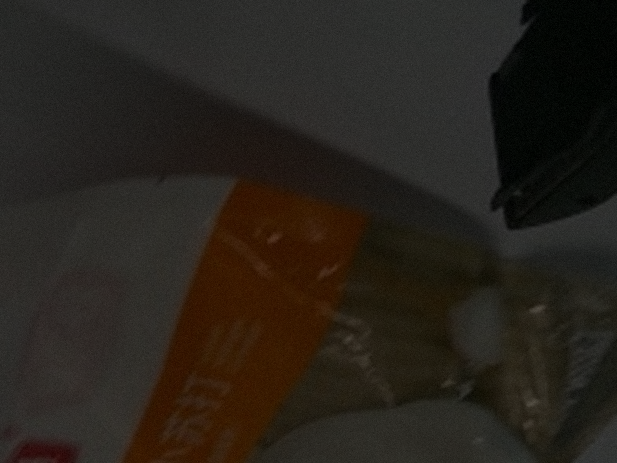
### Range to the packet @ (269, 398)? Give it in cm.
18.6 centimeters.

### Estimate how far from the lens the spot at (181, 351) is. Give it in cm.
17.1 centimeters.

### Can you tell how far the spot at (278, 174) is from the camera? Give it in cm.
18.4 centimeters.

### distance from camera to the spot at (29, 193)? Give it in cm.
17.4 centimeters.

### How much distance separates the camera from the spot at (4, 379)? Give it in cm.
14.9 centimeters.

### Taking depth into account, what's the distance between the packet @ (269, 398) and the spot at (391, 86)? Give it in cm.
8.9 centimeters.

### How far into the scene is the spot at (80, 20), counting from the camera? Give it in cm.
15.7 centimeters.

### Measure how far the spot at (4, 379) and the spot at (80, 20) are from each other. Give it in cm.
8.5 centimeters.

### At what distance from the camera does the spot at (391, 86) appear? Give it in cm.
17.8 centimeters.

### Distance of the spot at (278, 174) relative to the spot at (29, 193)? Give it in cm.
6.6 centimeters.

